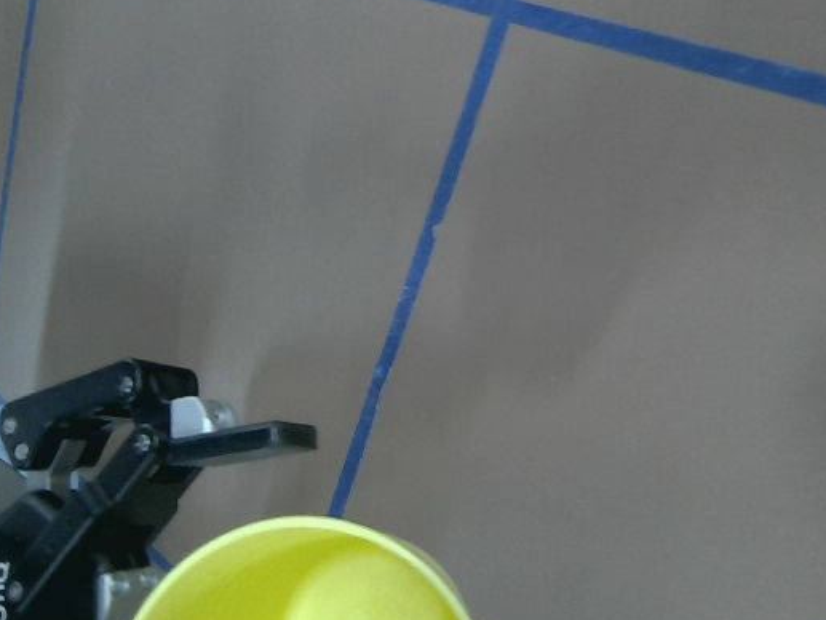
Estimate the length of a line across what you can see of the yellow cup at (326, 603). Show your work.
Physical span ≈ 7.1 cm
Endpoints: (146, 603), (462, 603)
Span in the image = 462 - 146 = 316 px
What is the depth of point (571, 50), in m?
0.306
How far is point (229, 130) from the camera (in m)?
0.416
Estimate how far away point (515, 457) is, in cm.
33.6
